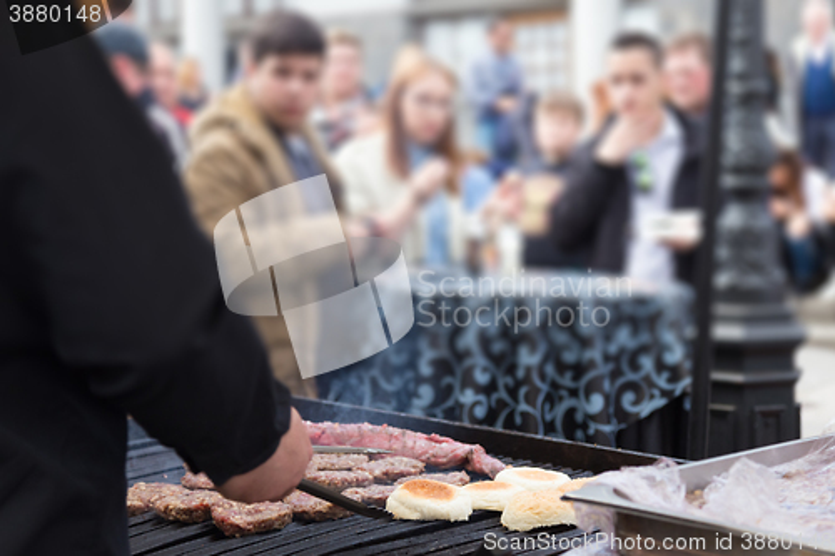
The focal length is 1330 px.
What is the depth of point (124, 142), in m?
1.27
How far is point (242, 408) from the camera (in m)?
1.34
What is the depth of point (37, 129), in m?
1.24
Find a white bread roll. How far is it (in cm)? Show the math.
Position in the image: (430, 501)
Opposite edges: (388, 500), (471, 503)
Apparent span = sqrt((471 - 388)^2 + (503 - 500)^2) = 83 px
True span: about 10.6 cm
Distance = focal length * true span / apparent span = 1330 * 10.6 / 83 = 169.9 cm
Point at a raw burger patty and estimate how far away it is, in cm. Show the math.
Position in the image: (251, 518)
Opposite edges: (212, 518), (291, 516)
Apparent span = sqrt((291 - 212)^2 + (518 - 516)^2) = 79 px
True span: about 9.9 cm
Distance = focal length * true span / apparent span = 1330 * 9.9 / 79 = 166.7 cm
